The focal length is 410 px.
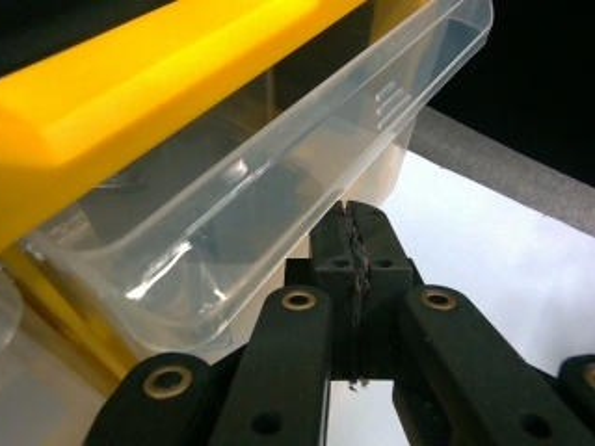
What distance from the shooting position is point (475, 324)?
0.067 metres

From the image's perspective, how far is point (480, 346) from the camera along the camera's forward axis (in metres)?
0.062

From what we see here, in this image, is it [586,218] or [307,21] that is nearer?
[307,21]

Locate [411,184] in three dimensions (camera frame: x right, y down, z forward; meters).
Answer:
(0.131, -0.044, 0.461)

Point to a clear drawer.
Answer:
(285, 196)

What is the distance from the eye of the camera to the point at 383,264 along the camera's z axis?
0.279ft

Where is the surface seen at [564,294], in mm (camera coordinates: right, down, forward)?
(257, 69, 380)

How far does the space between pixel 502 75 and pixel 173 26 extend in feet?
4.271

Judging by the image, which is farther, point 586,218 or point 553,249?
point 586,218

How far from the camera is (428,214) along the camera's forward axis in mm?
436

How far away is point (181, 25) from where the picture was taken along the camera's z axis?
62 millimetres

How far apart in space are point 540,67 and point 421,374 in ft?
4.138

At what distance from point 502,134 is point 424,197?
3.331ft

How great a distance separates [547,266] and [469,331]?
0.403m

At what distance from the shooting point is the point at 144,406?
54 mm

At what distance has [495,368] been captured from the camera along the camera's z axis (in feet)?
0.186

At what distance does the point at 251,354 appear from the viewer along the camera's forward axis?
0.062m

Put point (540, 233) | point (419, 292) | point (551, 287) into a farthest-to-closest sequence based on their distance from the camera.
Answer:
1. point (540, 233)
2. point (551, 287)
3. point (419, 292)
